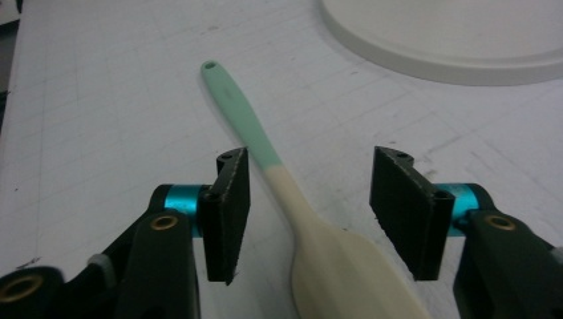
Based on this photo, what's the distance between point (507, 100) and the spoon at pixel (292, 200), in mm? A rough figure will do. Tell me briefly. Around 132 mm.
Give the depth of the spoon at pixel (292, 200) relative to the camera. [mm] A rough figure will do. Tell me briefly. Looks like 136 mm.
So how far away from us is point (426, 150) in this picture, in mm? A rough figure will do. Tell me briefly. The camera is 144 mm from point (426, 150).
